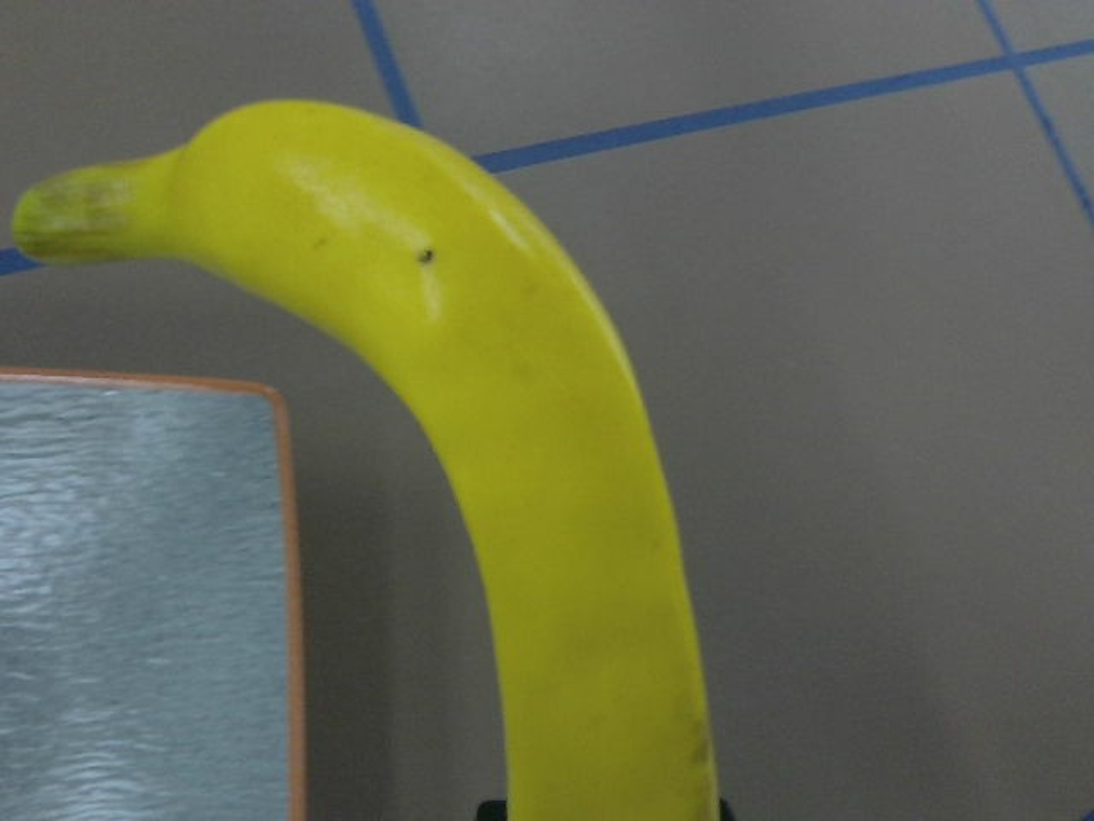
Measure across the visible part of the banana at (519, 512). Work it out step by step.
Physical size ≈ 14.0 cm
Endpoints: (195, 136), (710, 734)
Apparent size = √((710 - 195)² + (734 - 136)²) = 789 px
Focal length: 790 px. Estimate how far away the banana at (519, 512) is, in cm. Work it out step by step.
Depth = focal length · physical size / apparent size = 790 · 14.0 / 789 = 14.0 cm
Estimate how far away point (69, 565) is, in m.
0.237
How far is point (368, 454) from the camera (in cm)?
33.0
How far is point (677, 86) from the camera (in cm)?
41.7
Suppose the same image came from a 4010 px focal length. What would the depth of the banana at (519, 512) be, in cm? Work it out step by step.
Depth = focal length · physical size / apparent size = 4010 · 14.0 / 789 = 71.2 cm
